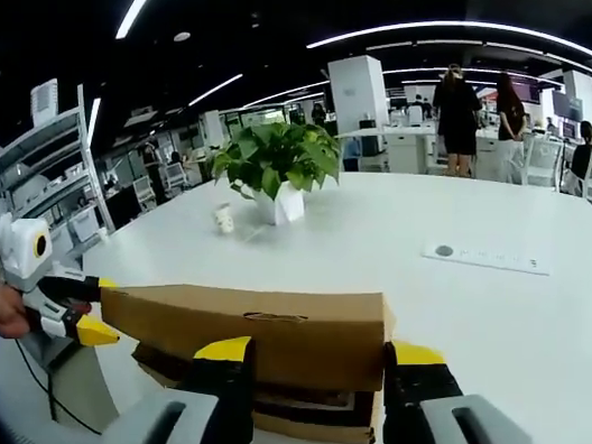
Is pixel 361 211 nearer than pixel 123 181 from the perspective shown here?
Yes

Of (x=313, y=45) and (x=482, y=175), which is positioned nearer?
(x=482, y=175)

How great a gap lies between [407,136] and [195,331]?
3196 mm

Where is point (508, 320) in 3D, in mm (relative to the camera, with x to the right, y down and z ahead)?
(312, 145, 222)

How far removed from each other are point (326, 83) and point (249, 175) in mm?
5778

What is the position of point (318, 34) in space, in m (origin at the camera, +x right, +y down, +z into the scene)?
(0.316, -3.395, 3.275)

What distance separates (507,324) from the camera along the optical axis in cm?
21.7

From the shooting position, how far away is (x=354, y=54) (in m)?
4.445

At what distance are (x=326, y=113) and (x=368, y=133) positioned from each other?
2644mm

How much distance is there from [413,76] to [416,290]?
22.090 feet

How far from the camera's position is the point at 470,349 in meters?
0.215

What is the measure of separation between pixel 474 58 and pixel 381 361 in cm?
687.5

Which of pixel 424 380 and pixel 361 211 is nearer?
pixel 424 380

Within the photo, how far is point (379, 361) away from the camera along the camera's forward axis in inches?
3.70

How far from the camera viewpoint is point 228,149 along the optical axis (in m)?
0.631

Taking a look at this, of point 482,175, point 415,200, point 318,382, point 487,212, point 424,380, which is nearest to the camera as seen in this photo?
point 424,380

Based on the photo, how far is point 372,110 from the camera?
4.768 meters

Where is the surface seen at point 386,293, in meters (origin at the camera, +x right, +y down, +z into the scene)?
(0.149, 0.118, 0.361)

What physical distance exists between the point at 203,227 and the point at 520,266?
954 millimetres

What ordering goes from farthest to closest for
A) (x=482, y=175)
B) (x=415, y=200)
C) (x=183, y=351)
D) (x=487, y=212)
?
(x=482, y=175) > (x=415, y=200) > (x=487, y=212) > (x=183, y=351)

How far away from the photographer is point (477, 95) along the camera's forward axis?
174.9 cm

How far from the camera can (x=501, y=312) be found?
240 millimetres

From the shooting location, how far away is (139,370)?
11.13 inches
